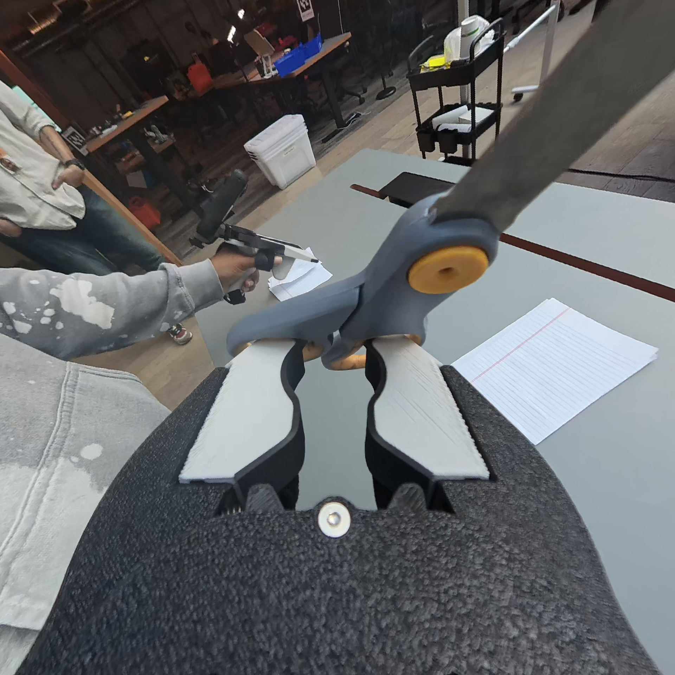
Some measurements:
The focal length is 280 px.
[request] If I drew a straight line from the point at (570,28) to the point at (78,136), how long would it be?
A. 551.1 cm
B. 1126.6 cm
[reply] A
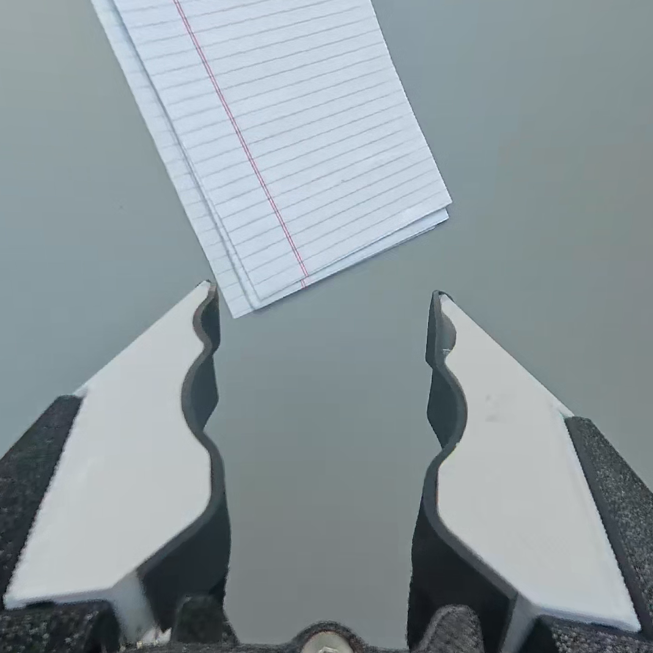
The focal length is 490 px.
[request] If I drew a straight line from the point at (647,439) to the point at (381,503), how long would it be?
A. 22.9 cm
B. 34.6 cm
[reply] A
